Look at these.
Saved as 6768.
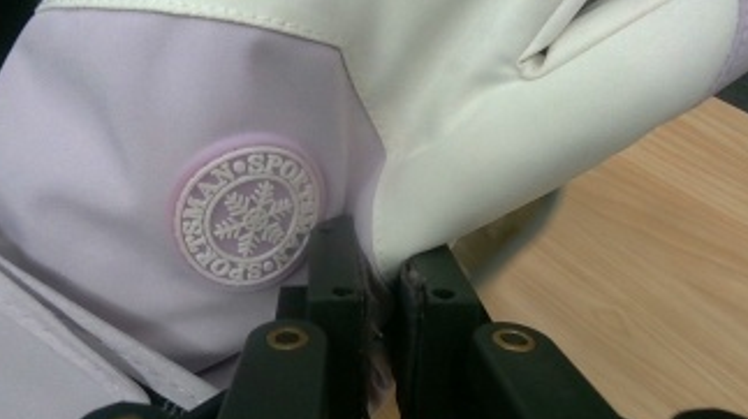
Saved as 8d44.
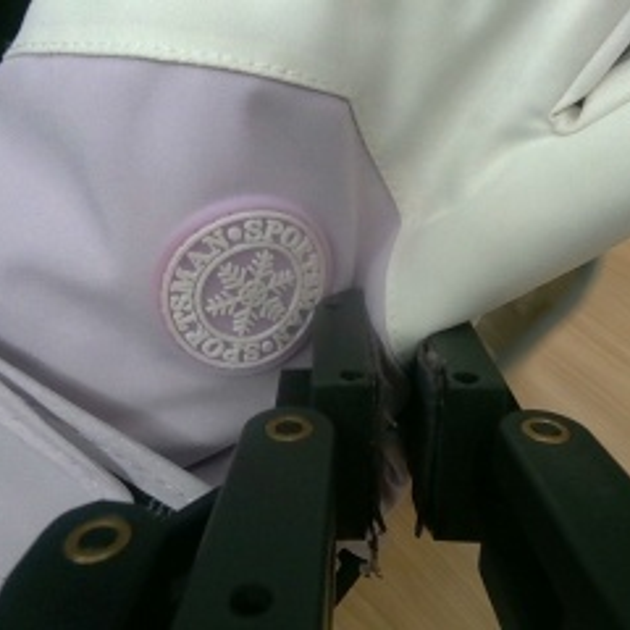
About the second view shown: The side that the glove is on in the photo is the left.
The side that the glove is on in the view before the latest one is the left.
